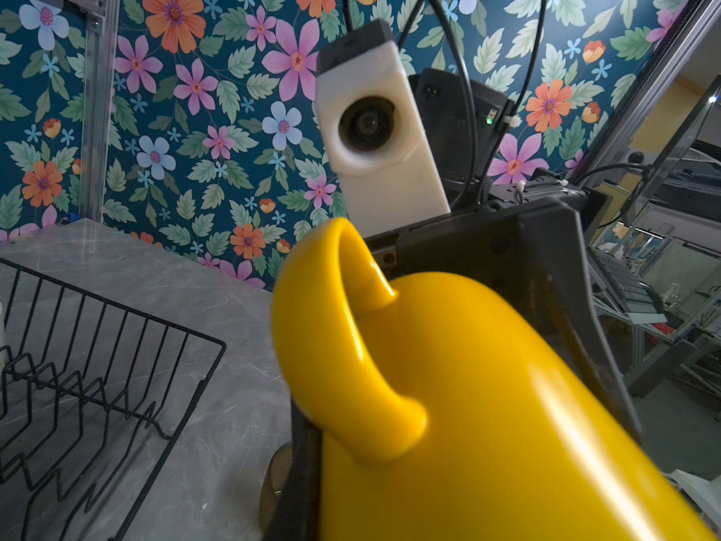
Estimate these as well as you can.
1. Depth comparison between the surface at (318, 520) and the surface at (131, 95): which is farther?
the surface at (131, 95)
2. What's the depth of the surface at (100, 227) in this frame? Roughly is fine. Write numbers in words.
sixty-six centimetres
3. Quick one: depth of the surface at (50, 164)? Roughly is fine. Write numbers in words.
fifty-four centimetres
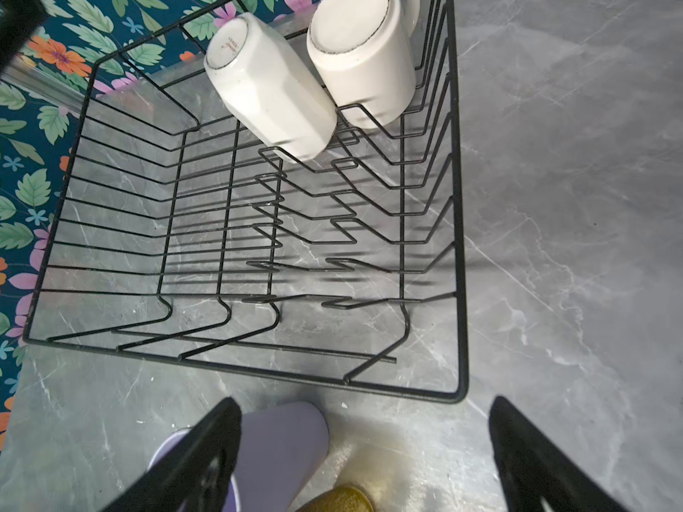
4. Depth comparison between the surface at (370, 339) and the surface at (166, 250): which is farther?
the surface at (166, 250)
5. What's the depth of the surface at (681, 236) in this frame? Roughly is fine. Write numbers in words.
twenty centimetres
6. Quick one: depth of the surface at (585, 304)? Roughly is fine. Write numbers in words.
twenty-one centimetres
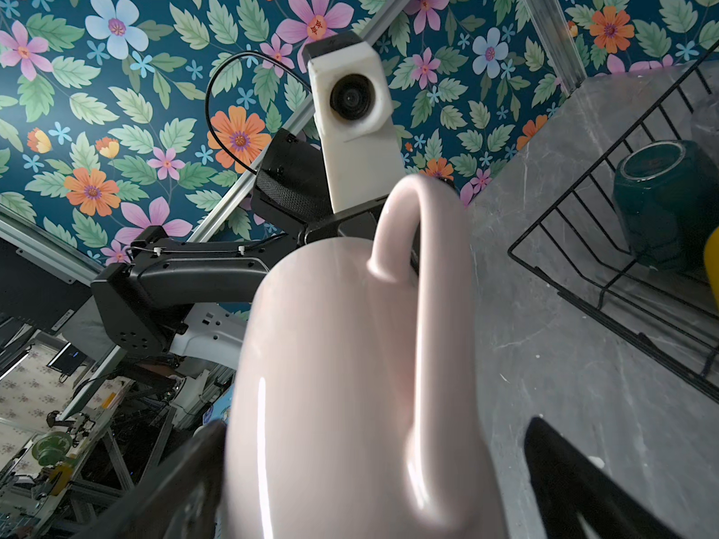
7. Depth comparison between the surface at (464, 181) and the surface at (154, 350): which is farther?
the surface at (464, 181)
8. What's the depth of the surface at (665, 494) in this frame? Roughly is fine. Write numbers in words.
twenty-five centimetres
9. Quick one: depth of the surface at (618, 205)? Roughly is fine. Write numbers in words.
thirty centimetres
